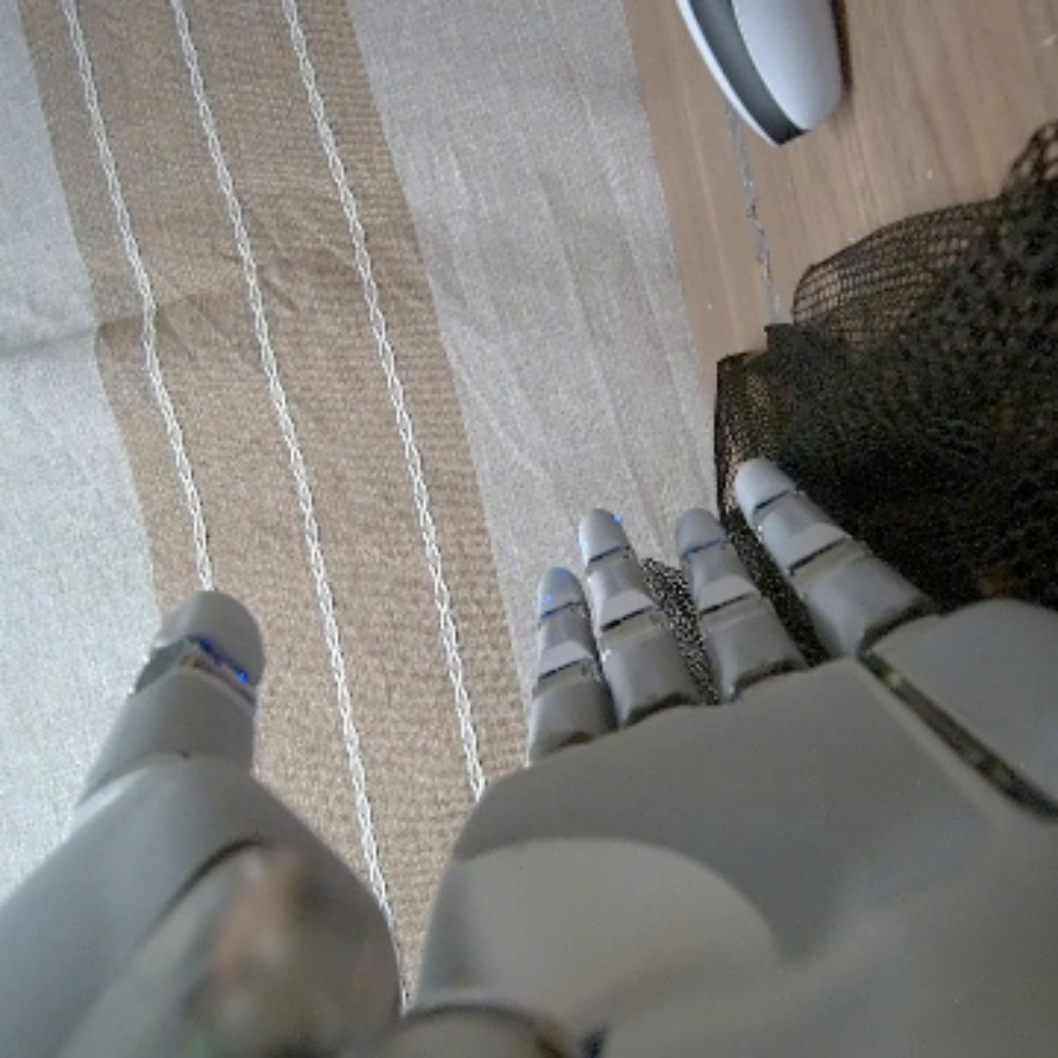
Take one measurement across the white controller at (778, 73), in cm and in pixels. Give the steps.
Actual size ~ 3.9 cm
Edges: (709, 73), (841, 73)
Size in pixels = 841 - 709 = 132 px
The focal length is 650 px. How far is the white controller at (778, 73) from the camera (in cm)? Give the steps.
Distance from the camera = focal length * actual size / size in pixels = 650 * 3.9 / 132 = 19.2 cm
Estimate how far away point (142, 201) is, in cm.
63.8
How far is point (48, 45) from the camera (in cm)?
65.3
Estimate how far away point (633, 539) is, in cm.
58.7
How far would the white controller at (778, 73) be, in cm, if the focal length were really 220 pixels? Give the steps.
Distance from the camera = focal length * actual size / size in pixels = 220 * 3.9 / 132 = 6.5 cm
